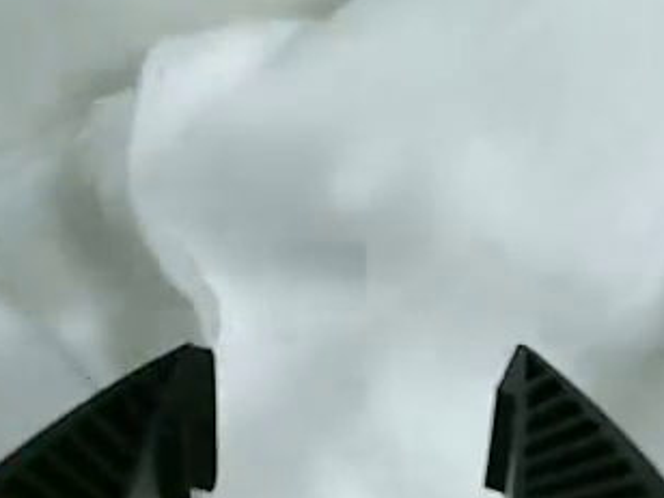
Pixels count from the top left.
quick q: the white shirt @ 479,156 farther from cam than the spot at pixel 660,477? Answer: yes
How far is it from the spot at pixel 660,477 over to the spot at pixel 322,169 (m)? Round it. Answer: 0.06 meters
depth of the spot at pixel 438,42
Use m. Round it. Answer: 0.13 meters
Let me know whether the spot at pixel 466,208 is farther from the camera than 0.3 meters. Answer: no
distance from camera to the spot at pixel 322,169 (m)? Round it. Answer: 0.14 meters
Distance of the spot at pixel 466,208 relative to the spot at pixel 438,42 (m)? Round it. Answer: 0.03 meters
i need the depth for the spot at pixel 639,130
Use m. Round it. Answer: 0.14 meters
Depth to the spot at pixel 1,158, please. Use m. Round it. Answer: 0.13 meters
